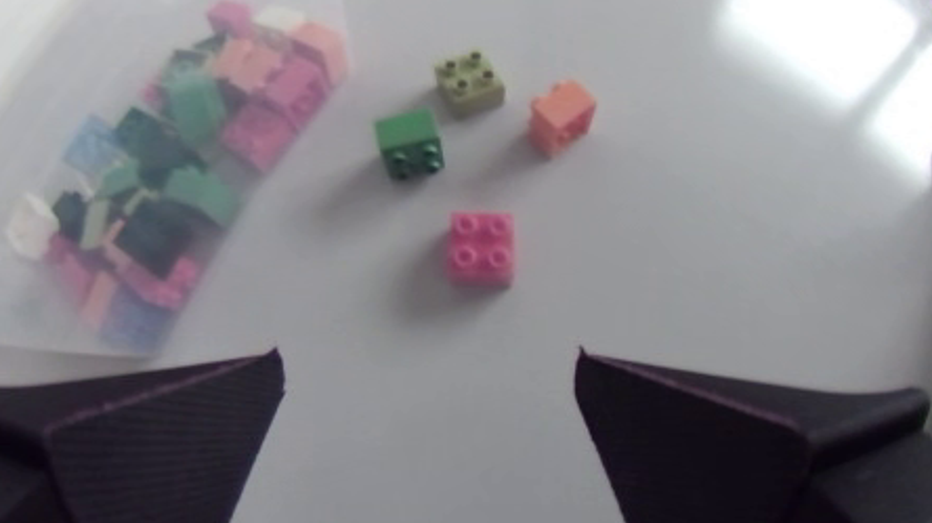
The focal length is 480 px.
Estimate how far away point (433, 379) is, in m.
0.226
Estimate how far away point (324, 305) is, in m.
0.245
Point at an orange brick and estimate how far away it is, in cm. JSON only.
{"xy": [559, 114], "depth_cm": 23.3}
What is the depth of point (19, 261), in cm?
13.6
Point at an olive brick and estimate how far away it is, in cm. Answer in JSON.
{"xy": [469, 82], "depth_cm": 25.5}
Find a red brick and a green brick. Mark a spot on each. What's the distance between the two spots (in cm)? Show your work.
Red brick: pixel (481, 248), depth ≈ 22.5 cm
Green brick: pixel (412, 143), depth ≈ 23.6 cm
Offset across the image ≈ 6.2 cm
Depth offset = 23.6 − 22.5 = 1.1 cm
Distance = √(offset across the image² + depth offset²) = √(6.2² + 1.1²) = 6.3 cm
